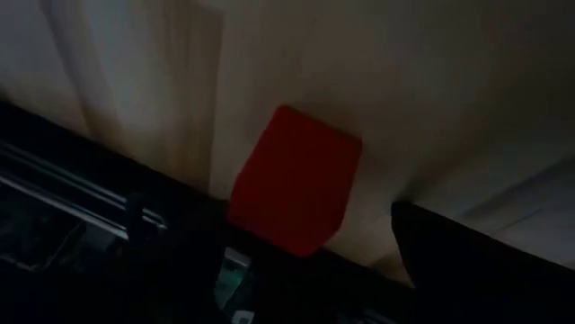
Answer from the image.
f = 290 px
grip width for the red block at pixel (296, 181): 1.2 in
